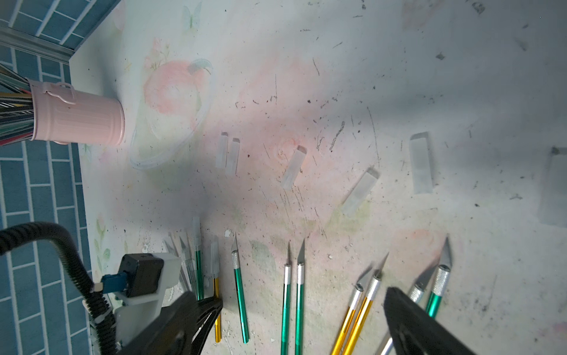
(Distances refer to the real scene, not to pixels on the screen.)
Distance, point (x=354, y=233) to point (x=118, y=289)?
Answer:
23.5cm
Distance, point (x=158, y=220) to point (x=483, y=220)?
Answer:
44.2cm
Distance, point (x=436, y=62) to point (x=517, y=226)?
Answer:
12.3cm
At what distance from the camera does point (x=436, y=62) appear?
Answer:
15.3cm
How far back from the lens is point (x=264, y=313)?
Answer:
25.7cm
